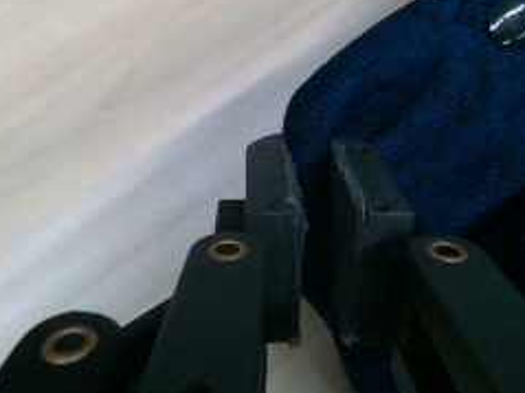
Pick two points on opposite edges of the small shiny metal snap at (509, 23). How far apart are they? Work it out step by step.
True size: about 1.0 cm
Opposite edges: (505, 0), (514, 43)
Size in the image = sqrt((514 - 505)^2 + (43 - 0)^2) = 44 px
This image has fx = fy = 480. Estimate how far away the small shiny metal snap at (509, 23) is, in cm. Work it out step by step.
Distance from the camera = focal length * true size / size in the image = 480 * 1.0 / 44 = 10.9 cm
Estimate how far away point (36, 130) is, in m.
0.167
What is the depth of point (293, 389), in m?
0.140
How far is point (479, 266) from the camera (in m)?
0.067
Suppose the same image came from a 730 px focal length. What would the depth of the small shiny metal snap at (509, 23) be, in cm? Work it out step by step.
Distance from the camera = focal length * true size / size in the image = 730 * 1.0 / 44 = 16.6 cm
